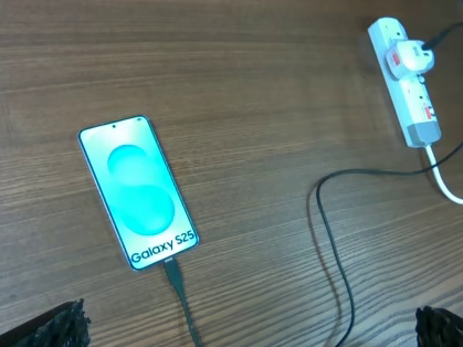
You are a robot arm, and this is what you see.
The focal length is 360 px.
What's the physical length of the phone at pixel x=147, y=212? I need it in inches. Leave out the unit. 5.6
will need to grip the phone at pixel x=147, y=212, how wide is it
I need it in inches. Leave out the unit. 2.7
